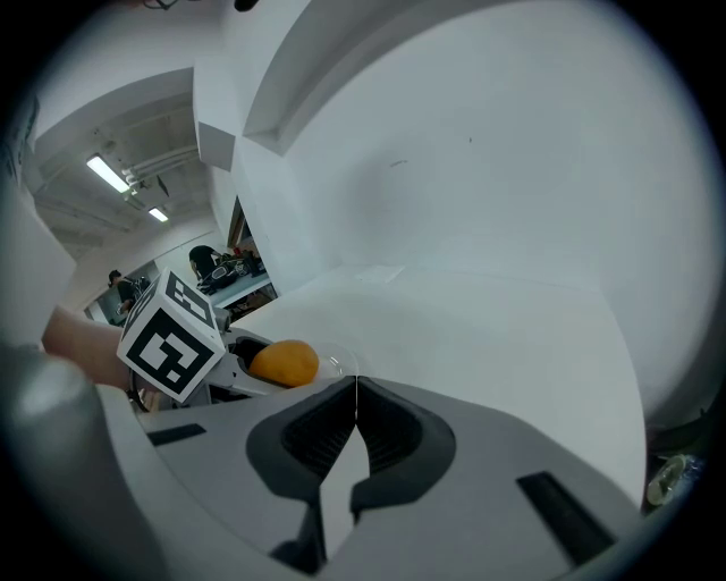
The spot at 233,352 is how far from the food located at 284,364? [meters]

0.066 meters.

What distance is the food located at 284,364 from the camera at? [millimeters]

178 millimeters.

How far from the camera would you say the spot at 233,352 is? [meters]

0.170 meters.

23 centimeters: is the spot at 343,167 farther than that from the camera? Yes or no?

Yes.

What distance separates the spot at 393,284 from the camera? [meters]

0.426 meters.

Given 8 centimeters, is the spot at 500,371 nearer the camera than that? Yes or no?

No.

